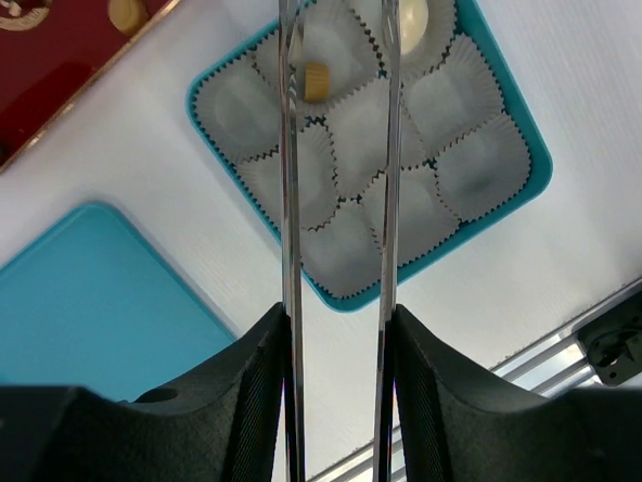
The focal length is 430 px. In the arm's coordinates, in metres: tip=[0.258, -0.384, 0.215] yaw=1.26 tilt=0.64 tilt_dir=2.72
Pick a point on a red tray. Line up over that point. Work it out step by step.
Red tray: pixel (51, 60)
Going straight down, the gripper lands at: (321, 232)
Error right in the picture ≈ -0.183 m
Error up in the picture ≈ 0.118 m
Picture right, in the arm's axes = (cos(yaw), sin(yaw)) = (cos(1.26), sin(1.26)) = (0.306, 0.952)
Picture up, in the arm's axes = (-sin(yaw), cos(yaw)) = (-0.952, 0.306)
Move = error right * picture right + error up * picture up = -0.183 * (0.306, 0.952) + 0.118 * (-0.952, 0.306) = (-0.168, -0.138) m
Goal = tip + move = (0.258, -0.384) + (-0.168, -0.138) = (0.090, -0.522) m
Distance to move = sqrt((-0.168)^2 + (-0.138)^2) = 0.217 m
Already lined up (within 0.02 m)? 0.217 >= 0.02, so no
